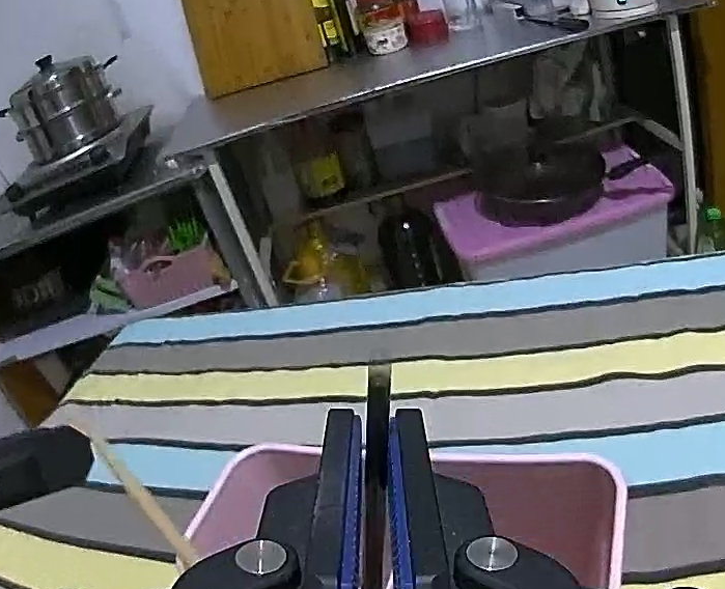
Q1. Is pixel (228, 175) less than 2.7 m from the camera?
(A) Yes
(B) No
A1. (A)

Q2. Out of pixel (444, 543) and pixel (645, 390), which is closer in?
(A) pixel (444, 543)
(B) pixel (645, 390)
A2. (A)

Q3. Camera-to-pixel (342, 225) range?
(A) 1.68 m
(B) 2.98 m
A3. (A)

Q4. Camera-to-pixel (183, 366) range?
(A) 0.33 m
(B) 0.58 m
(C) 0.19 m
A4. (B)

